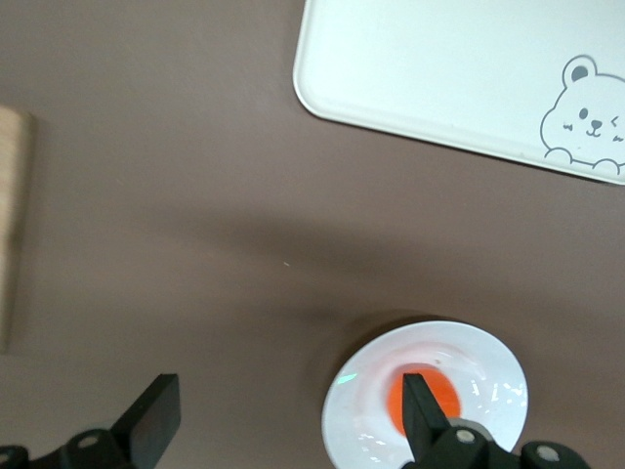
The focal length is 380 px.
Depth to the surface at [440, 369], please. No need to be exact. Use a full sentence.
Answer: In this image, the depth of the surface at [440, 369] is roughly 42 cm.
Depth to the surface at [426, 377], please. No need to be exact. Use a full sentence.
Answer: In this image, the depth of the surface at [426, 377] is roughly 39 cm.
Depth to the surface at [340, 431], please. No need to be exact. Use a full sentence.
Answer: In this image, the depth of the surface at [340, 431] is roughly 41 cm.
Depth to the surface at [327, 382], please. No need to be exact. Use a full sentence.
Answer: In this image, the depth of the surface at [327, 382] is roughly 42 cm.
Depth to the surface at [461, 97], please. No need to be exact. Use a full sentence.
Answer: In this image, the depth of the surface at [461, 97] is roughly 36 cm.
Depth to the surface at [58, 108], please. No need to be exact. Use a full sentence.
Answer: In this image, the depth of the surface at [58, 108] is roughly 33 cm.
